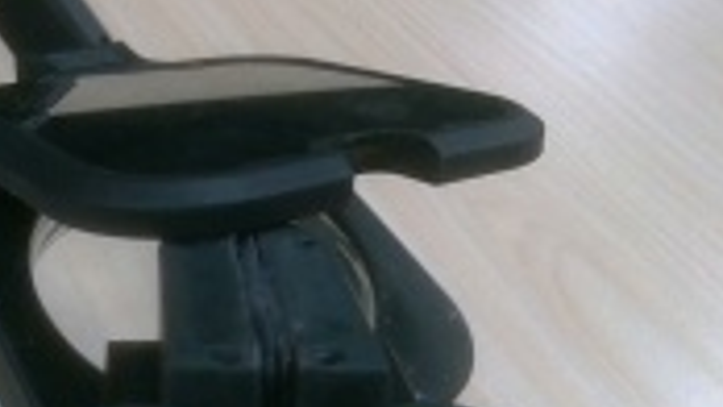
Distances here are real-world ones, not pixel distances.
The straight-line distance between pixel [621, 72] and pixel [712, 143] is 4.8 centimetres.
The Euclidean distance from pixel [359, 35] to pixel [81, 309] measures 19.0 centimetres.
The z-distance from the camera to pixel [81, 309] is 23.2 centimetres.
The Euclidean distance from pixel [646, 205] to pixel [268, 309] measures 29.3 centimetres.
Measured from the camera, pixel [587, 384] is 27.9 centimetres away.
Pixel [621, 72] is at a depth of 42.8 centimetres.
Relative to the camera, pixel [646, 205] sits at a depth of 35.8 centimetres.
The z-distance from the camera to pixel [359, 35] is 37.9 centimetres.
